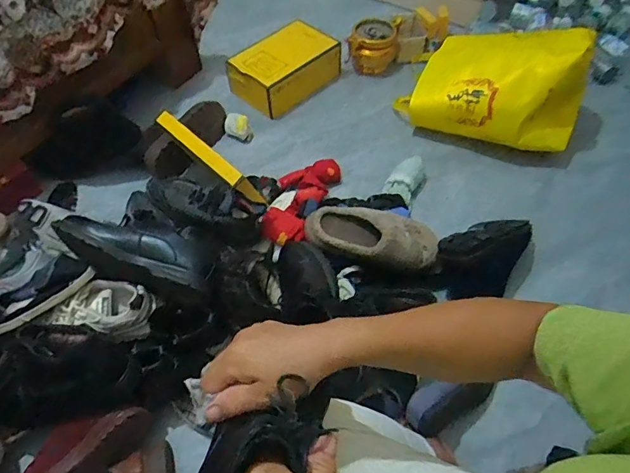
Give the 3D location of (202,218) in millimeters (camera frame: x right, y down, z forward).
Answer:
(-215, -35, 870)

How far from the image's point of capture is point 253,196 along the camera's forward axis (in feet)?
2.955

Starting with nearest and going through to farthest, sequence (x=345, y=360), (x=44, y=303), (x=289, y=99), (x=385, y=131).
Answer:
(x=345, y=360), (x=44, y=303), (x=385, y=131), (x=289, y=99)

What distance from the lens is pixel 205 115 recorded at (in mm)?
1138

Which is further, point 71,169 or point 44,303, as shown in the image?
point 71,169

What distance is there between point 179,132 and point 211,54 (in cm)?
60.9

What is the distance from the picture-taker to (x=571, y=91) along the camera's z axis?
1008mm

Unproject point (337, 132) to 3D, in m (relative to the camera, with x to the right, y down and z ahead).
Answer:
(0.059, -0.274, 1.201)

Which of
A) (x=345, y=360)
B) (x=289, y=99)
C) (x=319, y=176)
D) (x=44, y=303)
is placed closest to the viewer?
(x=345, y=360)

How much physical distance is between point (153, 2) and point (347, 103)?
1.836ft

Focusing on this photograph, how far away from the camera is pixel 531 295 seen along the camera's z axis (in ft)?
3.172

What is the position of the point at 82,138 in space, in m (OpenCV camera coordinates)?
(-0.564, -0.238, 1.104)

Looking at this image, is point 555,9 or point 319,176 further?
point 555,9

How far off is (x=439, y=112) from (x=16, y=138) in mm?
977

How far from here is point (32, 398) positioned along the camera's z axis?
0.695m

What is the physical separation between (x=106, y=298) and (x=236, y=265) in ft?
0.747

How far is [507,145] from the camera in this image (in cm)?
109.6

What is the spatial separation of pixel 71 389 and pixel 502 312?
665 mm

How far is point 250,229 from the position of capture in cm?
87.2

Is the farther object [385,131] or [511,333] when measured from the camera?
[385,131]

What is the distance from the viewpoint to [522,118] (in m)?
1.041

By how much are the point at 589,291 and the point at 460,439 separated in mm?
439

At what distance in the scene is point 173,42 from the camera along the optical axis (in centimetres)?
123.8
